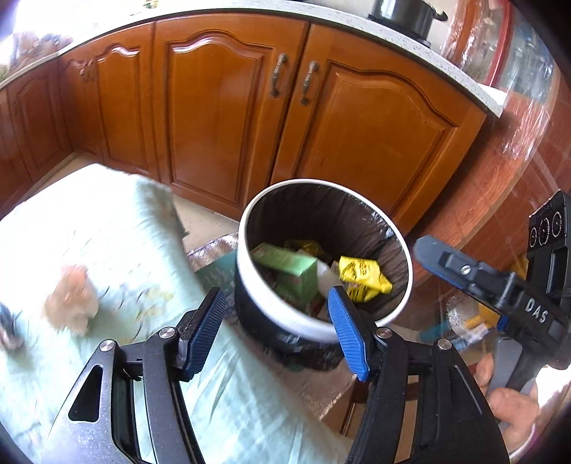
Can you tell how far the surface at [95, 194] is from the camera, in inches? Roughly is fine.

~9in

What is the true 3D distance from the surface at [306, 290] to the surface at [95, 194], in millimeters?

~306mm

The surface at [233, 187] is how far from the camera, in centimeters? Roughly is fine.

~71cm

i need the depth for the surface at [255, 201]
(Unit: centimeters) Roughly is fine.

~24cm

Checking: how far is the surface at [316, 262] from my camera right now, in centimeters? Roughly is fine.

~24cm

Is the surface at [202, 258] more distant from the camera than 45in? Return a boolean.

False

